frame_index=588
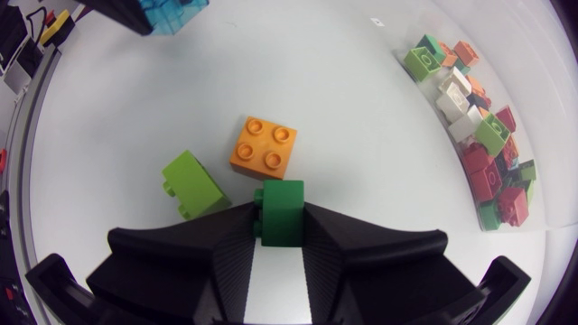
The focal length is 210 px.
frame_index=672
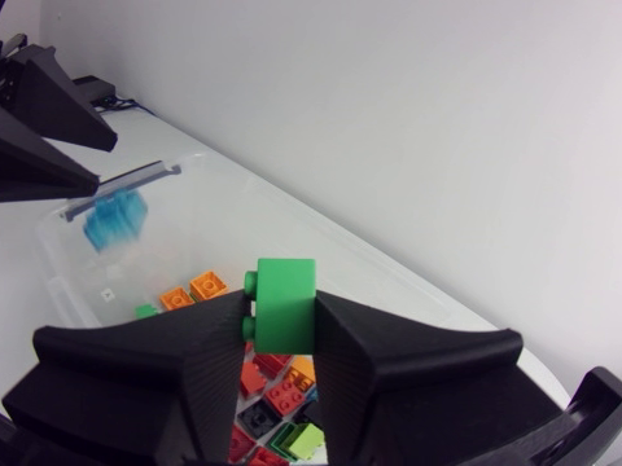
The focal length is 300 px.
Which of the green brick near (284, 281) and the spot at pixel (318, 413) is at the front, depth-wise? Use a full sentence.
Of the green brick near (284, 281) and the spot at pixel (318, 413), the shallower in depth is the green brick near (284, 281).
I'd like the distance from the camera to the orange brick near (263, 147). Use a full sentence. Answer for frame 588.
From the lens, the orange brick near (263, 147) is about 11.6 cm away.
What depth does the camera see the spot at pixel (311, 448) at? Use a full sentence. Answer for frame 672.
The camera sees the spot at pixel (311, 448) at a depth of 20.2 cm.
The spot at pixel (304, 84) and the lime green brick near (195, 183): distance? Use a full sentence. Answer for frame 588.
distance from the spot at pixel (304, 84) to the lime green brick near (195, 183) is roughly 11.3 cm
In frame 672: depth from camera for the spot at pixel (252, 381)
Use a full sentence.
The distance between the lens and the spot at pixel (252, 381) is 25.5 cm.
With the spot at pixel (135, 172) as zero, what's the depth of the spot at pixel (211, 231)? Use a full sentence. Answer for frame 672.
Along the optical axis, the spot at pixel (211, 231) is offset behind the spot at pixel (135, 172) by 21.4 cm.
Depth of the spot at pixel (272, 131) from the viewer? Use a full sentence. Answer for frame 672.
The depth of the spot at pixel (272, 131) is 53.2 cm.
